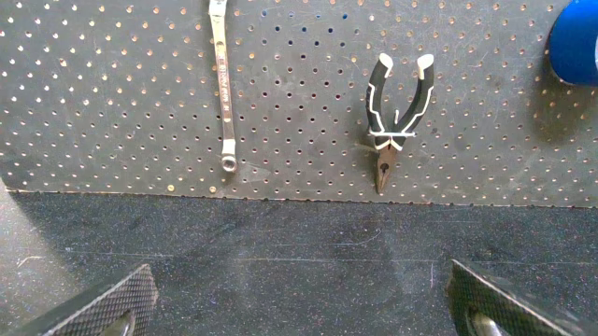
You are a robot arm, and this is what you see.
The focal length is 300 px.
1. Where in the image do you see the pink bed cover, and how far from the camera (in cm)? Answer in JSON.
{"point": null, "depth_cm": null}
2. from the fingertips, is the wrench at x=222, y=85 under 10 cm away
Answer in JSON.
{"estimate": false}
